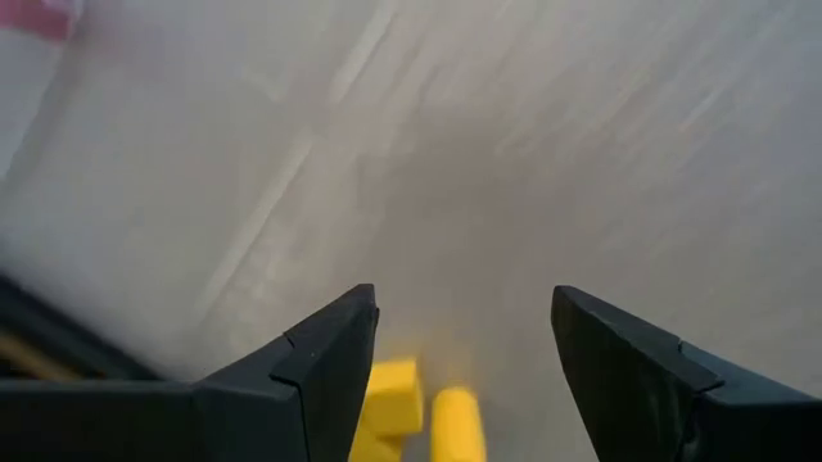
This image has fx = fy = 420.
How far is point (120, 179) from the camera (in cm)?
23.2
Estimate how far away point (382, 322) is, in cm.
24.8
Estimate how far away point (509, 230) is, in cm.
23.1
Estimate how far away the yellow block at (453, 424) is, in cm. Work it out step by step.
Physical size ≈ 2.7 cm
Edges: (432, 424), (480, 424)
Apparent size = 480 - 432 = 48 px
Depth = focal length * physical size / apparent size = 420 * 2.7 / 48 = 23.6 cm
